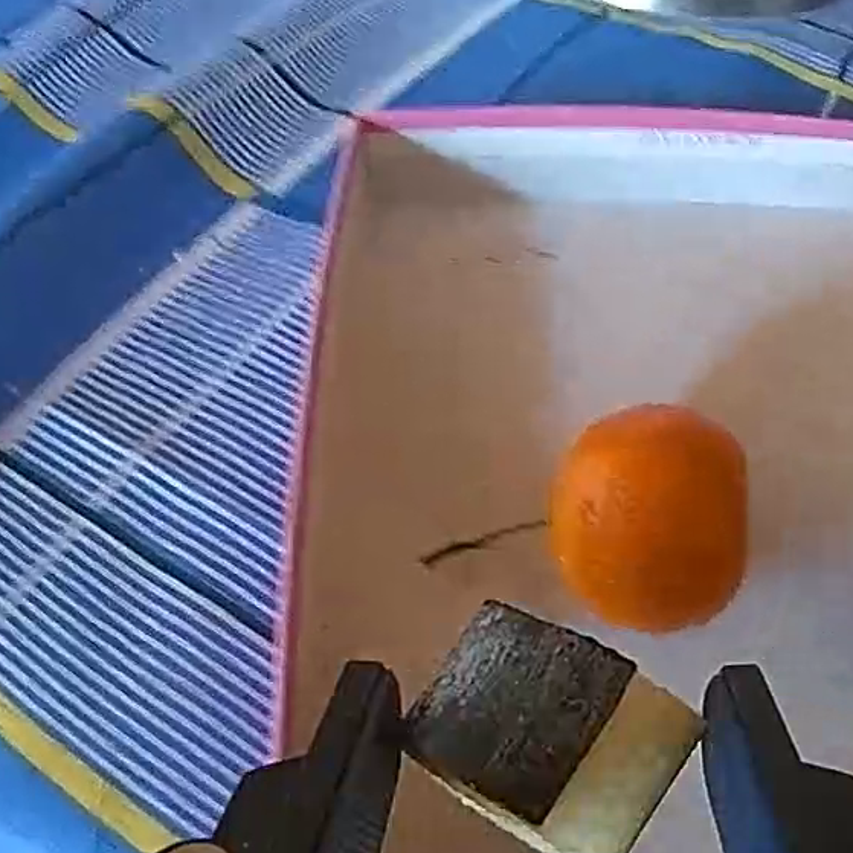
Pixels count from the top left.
Is the small orange fruit at pixel (650,489) more than 3 inches wide from edge to edge?
No.
With the gripper camera fixed, should the small orange fruit at pixel (650,489) be shifted right or left to centre it horizontally?
left
